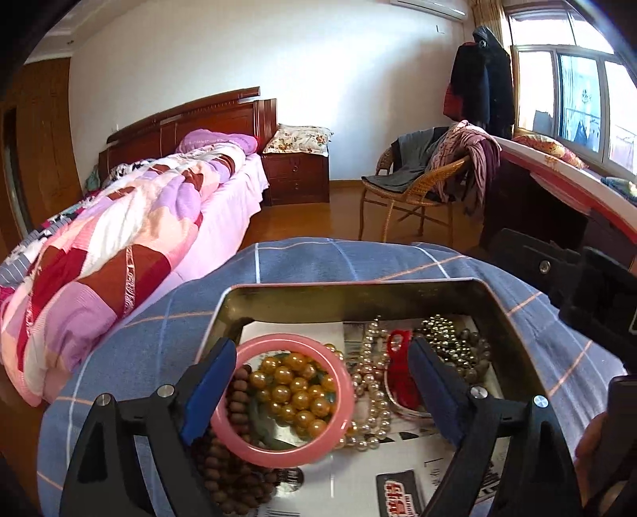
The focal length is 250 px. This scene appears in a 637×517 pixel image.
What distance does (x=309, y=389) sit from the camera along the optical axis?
0.413ft

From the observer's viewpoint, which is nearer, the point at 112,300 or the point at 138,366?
the point at 138,366

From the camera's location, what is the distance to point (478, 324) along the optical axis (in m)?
0.17

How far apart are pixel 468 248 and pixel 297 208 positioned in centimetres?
132.2

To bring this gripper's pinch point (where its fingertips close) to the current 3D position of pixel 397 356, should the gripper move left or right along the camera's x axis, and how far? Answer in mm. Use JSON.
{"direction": "right", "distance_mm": 48}

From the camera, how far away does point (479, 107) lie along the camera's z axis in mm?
1253

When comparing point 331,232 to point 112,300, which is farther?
point 331,232

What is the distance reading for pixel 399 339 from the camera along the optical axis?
154mm

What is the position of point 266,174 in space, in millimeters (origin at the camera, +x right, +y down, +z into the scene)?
(-439, -800, 1817)

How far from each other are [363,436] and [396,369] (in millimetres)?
47

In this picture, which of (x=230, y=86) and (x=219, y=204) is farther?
(x=230, y=86)

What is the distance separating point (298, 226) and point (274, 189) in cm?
49.3

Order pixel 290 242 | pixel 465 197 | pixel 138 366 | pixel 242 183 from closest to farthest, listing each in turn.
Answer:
pixel 138 366, pixel 290 242, pixel 465 197, pixel 242 183

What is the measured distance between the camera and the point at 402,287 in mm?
168

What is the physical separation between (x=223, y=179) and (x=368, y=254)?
1087 mm

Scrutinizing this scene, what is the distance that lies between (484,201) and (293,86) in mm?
1847

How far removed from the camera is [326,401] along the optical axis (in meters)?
0.12

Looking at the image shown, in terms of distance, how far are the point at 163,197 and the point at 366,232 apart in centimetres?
122.4

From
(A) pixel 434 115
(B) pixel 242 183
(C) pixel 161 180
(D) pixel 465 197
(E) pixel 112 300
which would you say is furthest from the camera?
(A) pixel 434 115

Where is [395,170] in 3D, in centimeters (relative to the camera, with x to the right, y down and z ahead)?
(42.8, -59.8, 127.2)

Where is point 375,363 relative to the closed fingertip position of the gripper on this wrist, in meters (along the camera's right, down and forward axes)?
(0.035, 0.024, 0.019)

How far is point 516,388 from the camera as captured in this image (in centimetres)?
10.7

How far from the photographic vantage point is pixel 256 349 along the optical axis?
135mm

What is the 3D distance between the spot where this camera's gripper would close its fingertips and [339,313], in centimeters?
5.7

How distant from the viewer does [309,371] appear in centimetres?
13.3

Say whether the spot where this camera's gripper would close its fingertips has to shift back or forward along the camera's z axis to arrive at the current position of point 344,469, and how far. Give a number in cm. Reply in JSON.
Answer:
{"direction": "back", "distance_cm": 2.7}

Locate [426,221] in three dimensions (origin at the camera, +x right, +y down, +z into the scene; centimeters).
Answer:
(76.8, -38.4, 163.9)
